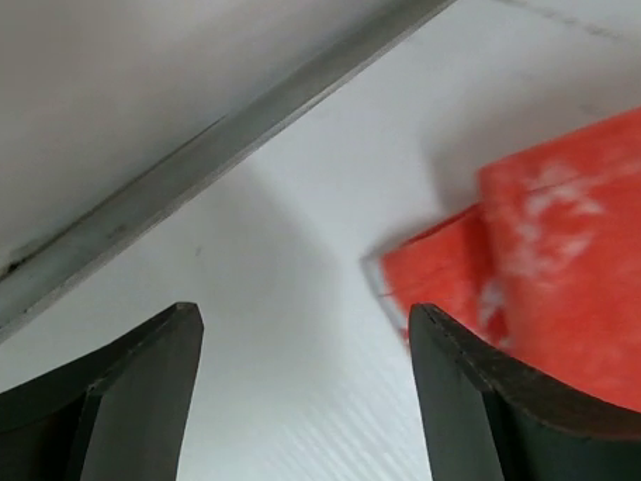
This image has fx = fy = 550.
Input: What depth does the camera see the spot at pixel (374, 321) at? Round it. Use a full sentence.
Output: Judging by eye, the spot at pixel (374, 321) is 20 centimeters from the camera.
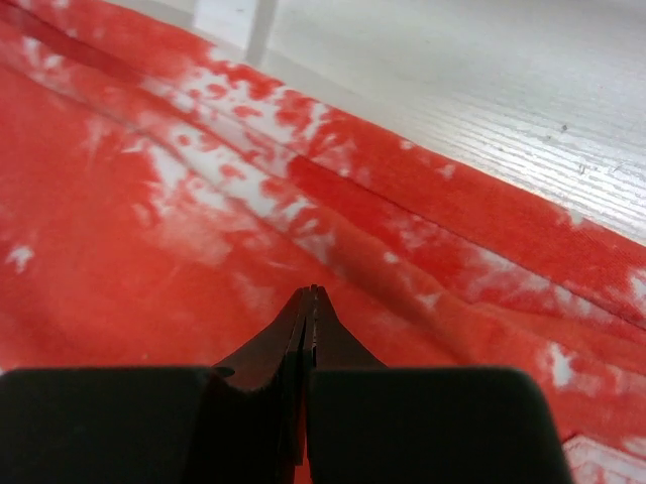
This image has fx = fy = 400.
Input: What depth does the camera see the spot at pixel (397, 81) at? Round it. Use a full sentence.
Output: Judging by eye, the spot at pixel (397, 81) is 18 centimeters from the camera.
